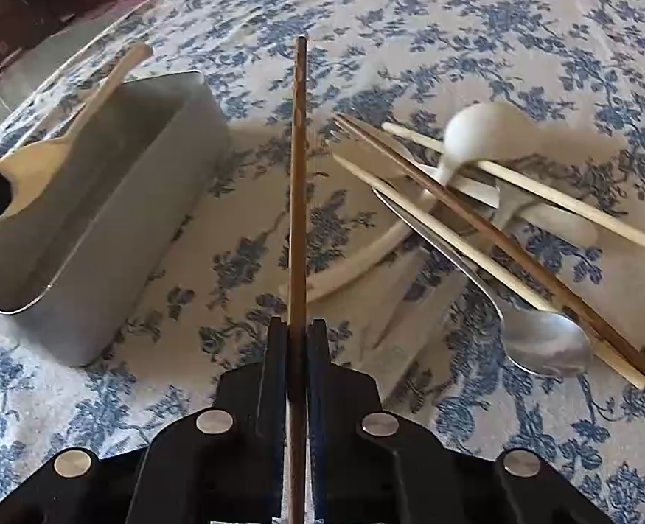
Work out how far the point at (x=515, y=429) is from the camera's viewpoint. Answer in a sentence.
The point at (x=515, y=429) has a depth from the camera of 15.2 centimetres.
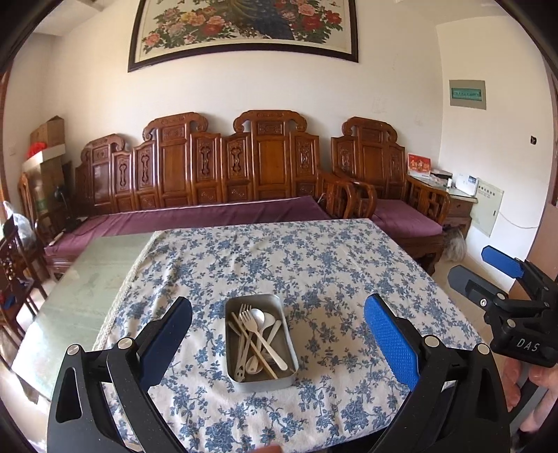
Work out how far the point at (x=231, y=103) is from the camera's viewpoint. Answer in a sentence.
The point at (x=231, y=103) has a depth from the camera of 128.6 centimetres.
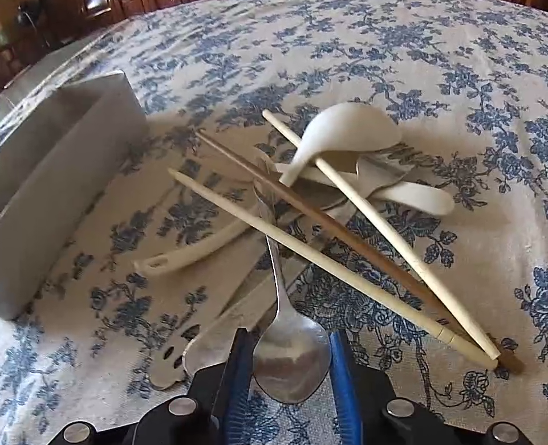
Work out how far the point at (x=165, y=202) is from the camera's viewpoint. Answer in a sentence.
The point at (x=165, y=202) has a depth from the camera of 21.4 centimetres.
